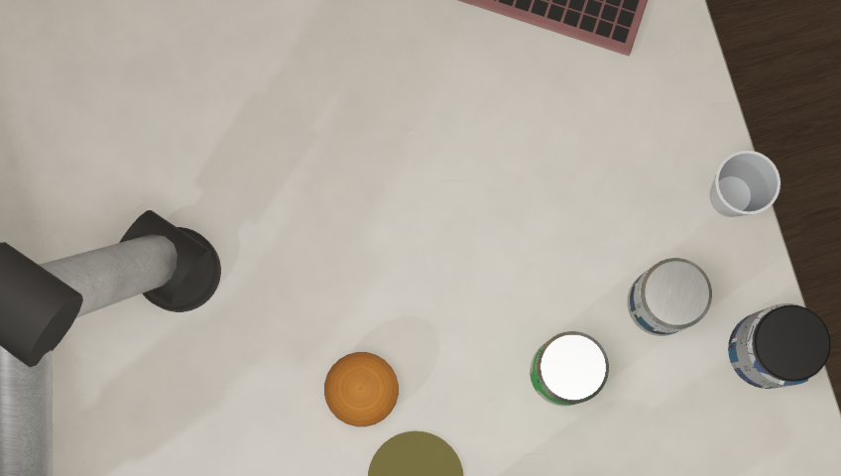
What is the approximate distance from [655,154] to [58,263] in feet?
2.352

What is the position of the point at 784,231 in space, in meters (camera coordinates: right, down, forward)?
(0.632, -0.011, 2.618)

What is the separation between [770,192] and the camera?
1611 millimetres

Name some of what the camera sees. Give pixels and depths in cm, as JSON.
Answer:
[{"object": "cup", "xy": [745, 184], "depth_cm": 167.7}]

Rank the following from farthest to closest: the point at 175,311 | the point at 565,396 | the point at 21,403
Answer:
the point at 175,311 → the point at 565,396 → the point at 21,403

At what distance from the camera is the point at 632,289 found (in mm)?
1634

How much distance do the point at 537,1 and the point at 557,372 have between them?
42.9cm

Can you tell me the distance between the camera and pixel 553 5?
5.549 feet

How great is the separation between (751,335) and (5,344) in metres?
0.764

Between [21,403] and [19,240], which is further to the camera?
[19,240]

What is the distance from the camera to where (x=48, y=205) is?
167.8cm

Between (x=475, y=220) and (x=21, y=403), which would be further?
(x=475, y=220)

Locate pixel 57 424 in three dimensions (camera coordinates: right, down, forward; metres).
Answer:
(-0.396, 0.204, 1.646)

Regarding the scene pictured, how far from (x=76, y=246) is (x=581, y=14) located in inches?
24.36

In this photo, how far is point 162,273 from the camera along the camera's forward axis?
57.78 inches

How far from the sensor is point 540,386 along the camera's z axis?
1570mm

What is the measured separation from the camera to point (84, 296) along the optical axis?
1265 mm

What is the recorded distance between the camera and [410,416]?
1647 millimetres
